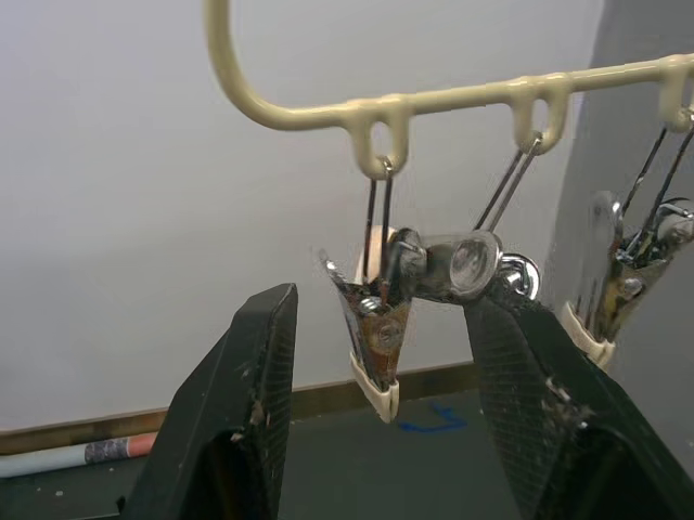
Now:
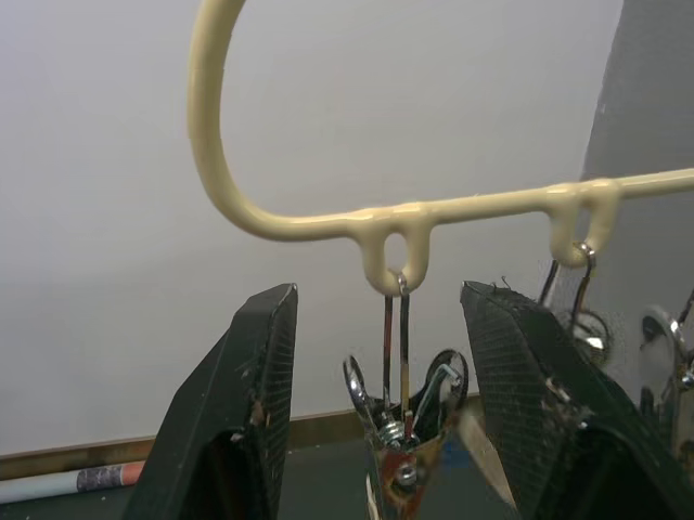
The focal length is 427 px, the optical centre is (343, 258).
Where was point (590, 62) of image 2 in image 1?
[584, 25]
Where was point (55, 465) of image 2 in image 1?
[63, 439]
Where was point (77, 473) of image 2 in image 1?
[84, 447]
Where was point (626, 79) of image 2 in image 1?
[620, 41]
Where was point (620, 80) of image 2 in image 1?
[614, 42]
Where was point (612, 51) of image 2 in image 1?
[606, 13]
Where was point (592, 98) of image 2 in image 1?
[586, 62]
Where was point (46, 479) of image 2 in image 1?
[54, 452]
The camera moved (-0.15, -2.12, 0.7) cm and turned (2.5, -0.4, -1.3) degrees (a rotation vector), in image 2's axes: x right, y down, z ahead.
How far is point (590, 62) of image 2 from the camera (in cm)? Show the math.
Match in image 1: (584, 25)
Lens distortion: small
Without the rotation = (584, 25) rotated by (-2.5, 0.4, 1.3) degrees = (587, 53)
Shift in y = 53 - 62 = -9 px, too small to triangulate
Depth: about 78.9 cm
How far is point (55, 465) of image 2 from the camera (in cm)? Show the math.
Match in image 1: (63, 439)
Lens distortion: small
Without the rotation = (63, 439) rotated by (-2.5, 0.4, 1.3) degrees = (58, 454)
Shift in y = 454 - 465 = -11 px
Pixels from centre = 454 - 258 = 196 px
Depth = (focal length * move down - pixels from centre * move ahead) / shift = (427 * (-2.12) - 196 * 0.7) / (-11) = (-905.24 - 137.2) / (-11) = -1042.44 / (-11) = 94.8 cm
